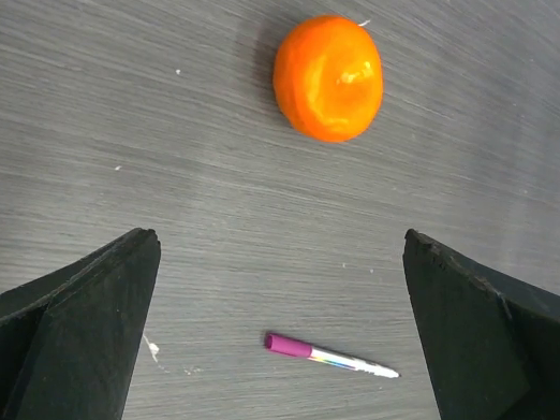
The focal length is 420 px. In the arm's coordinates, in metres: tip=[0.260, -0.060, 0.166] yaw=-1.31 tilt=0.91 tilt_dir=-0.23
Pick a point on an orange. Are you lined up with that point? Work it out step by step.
Orange: at (327, 63)
Spot straight below the gripper: (163, 192)
Error right in the picture ≈ 0.089 m
Error up in the picture ≈ 0.082 m
Picture right, in the arm's axes = (cos(yaw), sin(yaw)) = (cos(-1.31), sin(-1.31)) = (0.258, -0.966)
Picture up, in the arm's axes = (-sin(yaw), cos(yaw)) = (0.966, 0.258)
Move = error right * picture right + error up * picture up = 0.089 * (0.258, -0.966) + 0.082 * (0.966, 0.258) = (0.102, -0.065) m
New position = tip + move = (0.260, -0.060) + (0.102, -0.065) = (0.362, -0.125) m
Length of the move = sqrt(0.102^2 + (-0.065)^2) = 0.121 m
Lined up (within 0.02 m)? 0.121 >= 0.02, so no
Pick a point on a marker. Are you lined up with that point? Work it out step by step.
Marker: at (280, 344)
Spot straight below the gripper: (163, 192)
Error right in the picture ≈ 0.085 m
Error up in the picture ≈ -0.126 m
Picture right, in the arm's axes = (cos(yaw), sin(yaw)) = (cos(-1.31), sin(-1.31)) = (0.258, -0.966)
Picture up, in the arm's axes = (-sin(yaw), cos(yaw)) = (0.966, 0.258)
Move = error right * picture right + error up * picture up = 0.085 * (0.258, -0.966) + (-0.126) * (0.966, 0.258) = (-0.100, -0.115) m
New position = tip + move = (0.260, -0.060) + (-0.100, -0.115) = (0.160, -0.175) m
Length of the move = sqrt((-0.100)^2 + (-0.115)^2) = 0.152 m
Lined up (within 0.02 m)? 0.152 >= 0.02, so no
